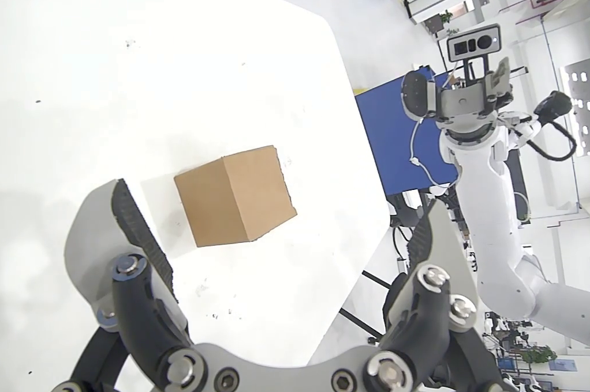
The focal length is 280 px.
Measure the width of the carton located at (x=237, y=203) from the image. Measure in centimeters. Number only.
11.1
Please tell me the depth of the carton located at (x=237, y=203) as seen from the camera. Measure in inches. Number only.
10.1
